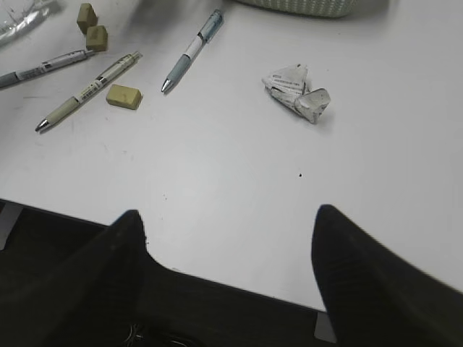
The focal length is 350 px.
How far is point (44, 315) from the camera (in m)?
0.064
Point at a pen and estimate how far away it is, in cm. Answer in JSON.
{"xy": [214, 22], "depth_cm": 44.0}
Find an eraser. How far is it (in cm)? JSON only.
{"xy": [123, 97], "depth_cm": 39.1}
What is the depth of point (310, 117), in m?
0.367
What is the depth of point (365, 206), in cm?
33.4
